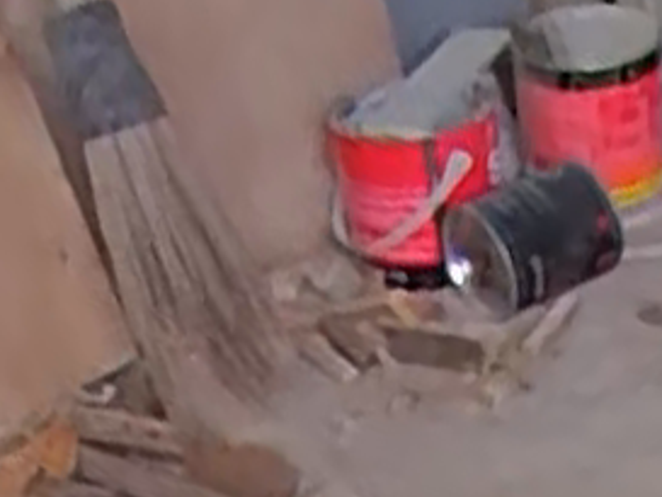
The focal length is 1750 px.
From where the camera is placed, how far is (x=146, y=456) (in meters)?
1.471

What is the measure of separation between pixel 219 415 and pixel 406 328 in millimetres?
178

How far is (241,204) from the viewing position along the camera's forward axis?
5.639 ft

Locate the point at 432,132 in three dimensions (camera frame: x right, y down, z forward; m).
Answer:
(0.091, -0.103, 1.564)

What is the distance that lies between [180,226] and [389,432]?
0.816ft

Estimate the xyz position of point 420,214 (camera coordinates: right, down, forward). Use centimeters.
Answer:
(8.1, -3.1, 159.2)

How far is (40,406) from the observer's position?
155.0 centimetres

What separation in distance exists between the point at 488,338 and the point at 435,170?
168 mm

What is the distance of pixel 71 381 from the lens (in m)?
1.564

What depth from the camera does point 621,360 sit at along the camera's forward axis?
1.468m

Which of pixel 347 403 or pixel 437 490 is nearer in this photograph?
pixel 437 490

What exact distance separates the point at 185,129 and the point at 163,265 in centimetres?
29.5

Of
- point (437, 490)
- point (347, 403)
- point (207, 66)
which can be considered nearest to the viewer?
point (437, 490)

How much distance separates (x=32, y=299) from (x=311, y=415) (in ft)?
0.984

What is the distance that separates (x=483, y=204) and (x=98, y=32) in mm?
349

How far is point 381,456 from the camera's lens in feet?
4.383

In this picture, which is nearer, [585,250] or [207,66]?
[585,250]

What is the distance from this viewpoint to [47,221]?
5.143ft

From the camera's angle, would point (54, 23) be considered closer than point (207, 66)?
Yes

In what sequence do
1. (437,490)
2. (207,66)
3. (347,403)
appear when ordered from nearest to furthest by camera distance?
(437,490) < (347,403) < (207,66)

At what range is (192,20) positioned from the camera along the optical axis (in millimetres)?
1728

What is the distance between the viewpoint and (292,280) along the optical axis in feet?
5.504

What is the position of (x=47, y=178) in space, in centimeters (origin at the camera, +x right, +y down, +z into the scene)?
(-24.0, -5.9, 156.6)
